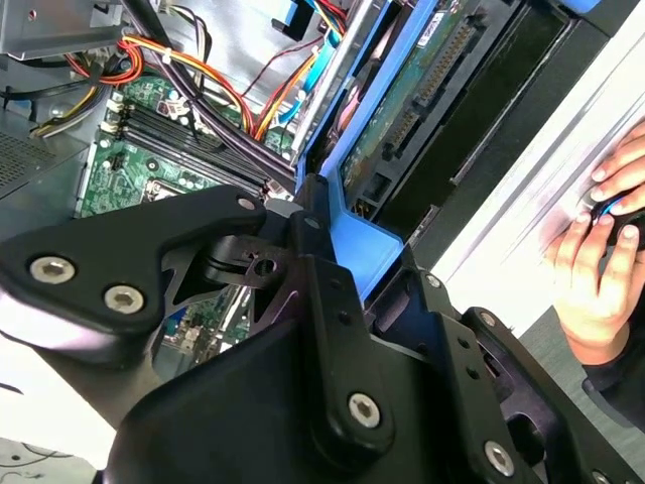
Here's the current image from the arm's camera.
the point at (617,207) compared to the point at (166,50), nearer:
The point at (166,50)
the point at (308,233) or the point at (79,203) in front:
The point at (308,233)
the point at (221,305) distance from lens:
0.440 meters
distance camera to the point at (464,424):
0.071 meters
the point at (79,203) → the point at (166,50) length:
0.225 meters
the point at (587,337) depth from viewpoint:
0.459 meters
